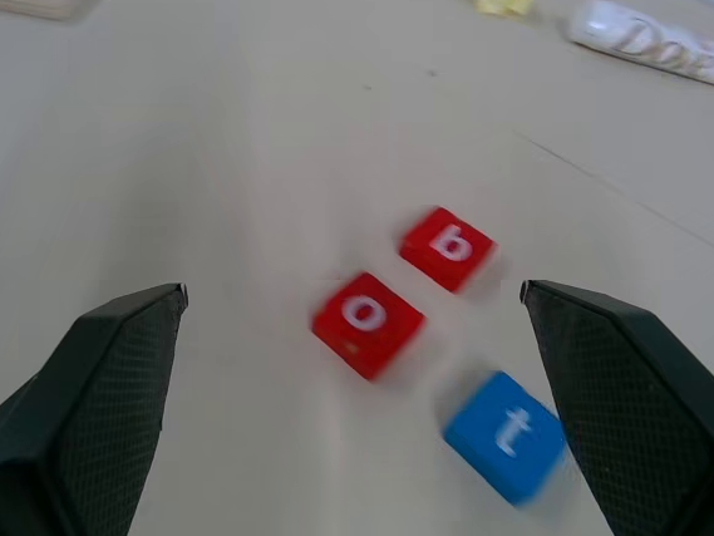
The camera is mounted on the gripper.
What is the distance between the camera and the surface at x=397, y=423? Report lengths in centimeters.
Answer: Roughly 16 centimeters from the viewpoint.
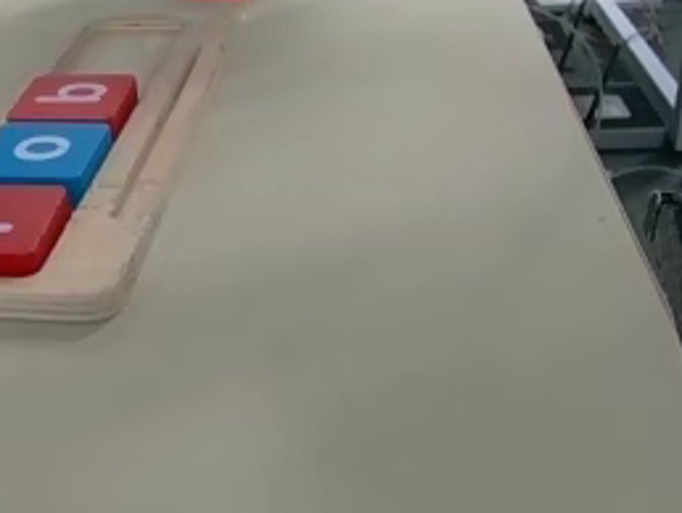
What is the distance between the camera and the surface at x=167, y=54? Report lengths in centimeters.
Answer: Roughly 31 centimeters from the viewpoint.
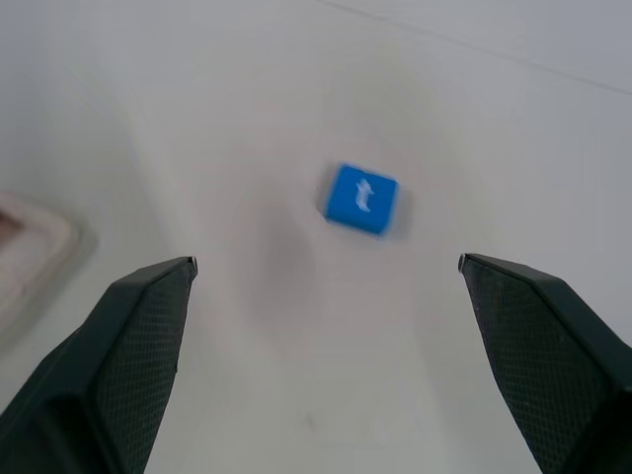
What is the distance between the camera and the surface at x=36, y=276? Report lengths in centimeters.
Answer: Roughly 17 centimeters from the viewpoint.
